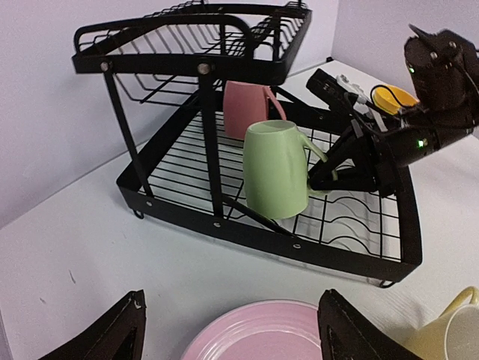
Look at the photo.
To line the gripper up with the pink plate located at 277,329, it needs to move 4.9 cm right.
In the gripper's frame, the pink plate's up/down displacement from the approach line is 16.2 cm down.
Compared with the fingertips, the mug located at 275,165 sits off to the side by 4.6 cm right.
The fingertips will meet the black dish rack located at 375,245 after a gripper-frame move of 20.9 cm right, 14.2 cm down and 18.7 cm forward.
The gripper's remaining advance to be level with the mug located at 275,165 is 18.7 cm.
